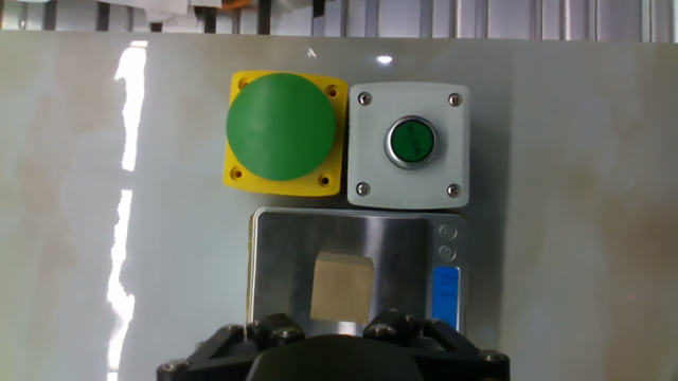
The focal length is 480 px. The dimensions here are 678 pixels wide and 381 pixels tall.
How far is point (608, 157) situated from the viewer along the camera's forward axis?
33.8 cm

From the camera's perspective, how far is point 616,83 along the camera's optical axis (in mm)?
340

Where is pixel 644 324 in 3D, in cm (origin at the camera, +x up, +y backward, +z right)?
(-9.6, -33.3, 21.0)

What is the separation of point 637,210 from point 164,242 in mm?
332

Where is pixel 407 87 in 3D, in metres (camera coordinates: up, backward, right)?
(0.056, -0.270, 0.037)

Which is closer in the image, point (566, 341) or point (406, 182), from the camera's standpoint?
point (406, 182)

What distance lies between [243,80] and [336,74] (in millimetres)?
86

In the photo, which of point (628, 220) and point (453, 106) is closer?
point (453, 106)

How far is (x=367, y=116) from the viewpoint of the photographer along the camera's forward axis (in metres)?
0.270

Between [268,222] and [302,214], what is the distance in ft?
0.066

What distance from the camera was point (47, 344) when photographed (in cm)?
33.7

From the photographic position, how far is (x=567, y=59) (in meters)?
0.342

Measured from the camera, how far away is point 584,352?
333 mm

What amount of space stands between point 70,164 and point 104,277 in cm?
8.4

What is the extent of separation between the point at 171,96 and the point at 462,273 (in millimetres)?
233

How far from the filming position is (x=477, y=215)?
33.8cm

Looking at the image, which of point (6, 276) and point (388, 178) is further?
point (6, 276)

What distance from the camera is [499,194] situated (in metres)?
0.338

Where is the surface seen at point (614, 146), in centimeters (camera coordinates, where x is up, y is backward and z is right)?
(2.8, -33.8, 19.2)

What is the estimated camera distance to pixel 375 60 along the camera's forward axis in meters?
0.343

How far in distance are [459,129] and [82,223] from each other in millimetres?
266
